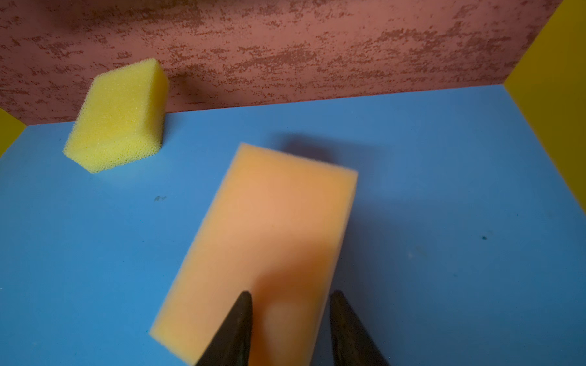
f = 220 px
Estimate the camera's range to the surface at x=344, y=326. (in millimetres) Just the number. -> 74
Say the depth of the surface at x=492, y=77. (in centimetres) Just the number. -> 28.0
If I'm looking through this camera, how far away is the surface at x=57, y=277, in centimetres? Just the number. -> 14.7
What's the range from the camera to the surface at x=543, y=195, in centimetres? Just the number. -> 13.1
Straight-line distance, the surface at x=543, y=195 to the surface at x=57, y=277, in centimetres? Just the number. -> 31.3
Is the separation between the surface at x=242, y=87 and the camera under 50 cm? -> yes
